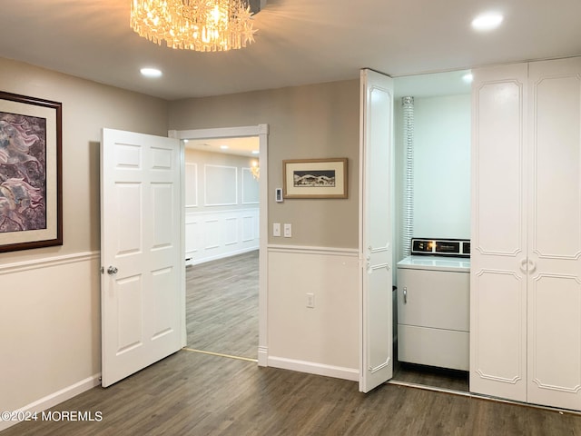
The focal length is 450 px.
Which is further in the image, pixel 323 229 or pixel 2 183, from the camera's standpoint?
pixel 323 229

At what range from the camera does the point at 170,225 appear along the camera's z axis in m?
4.25

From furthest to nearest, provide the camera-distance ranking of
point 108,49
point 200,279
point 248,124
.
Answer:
point 200,279
point 248,124
point 108,49

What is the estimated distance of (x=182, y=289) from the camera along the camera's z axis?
176 inches

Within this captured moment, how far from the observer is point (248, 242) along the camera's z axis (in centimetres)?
1188

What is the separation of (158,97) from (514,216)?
325cm

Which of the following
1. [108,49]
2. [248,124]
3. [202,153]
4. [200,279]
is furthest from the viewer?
[202,153]

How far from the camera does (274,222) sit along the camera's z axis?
400cm

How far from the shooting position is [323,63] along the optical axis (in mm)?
3186

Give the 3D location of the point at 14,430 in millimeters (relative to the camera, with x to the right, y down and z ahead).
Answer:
(-1803, 1382, 2953)

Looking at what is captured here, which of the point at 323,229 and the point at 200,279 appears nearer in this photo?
the point at 323,229

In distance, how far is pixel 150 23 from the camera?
187 centimetres

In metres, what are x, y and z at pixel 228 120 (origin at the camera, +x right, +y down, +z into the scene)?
(-0.58, -0.90, 4.20)

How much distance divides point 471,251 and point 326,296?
1213mm

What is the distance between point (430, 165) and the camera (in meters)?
4.41

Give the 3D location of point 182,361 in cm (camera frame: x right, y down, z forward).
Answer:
(-100, 132, 417)

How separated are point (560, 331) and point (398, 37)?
2268 millimetres

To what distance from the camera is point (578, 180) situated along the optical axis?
306 cm

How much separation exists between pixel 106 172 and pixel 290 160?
4.90 feet

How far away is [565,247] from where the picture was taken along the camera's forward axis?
122 inches

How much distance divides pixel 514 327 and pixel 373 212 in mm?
1294

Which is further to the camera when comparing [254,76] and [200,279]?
[200,279]

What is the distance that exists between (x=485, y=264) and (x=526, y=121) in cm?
106
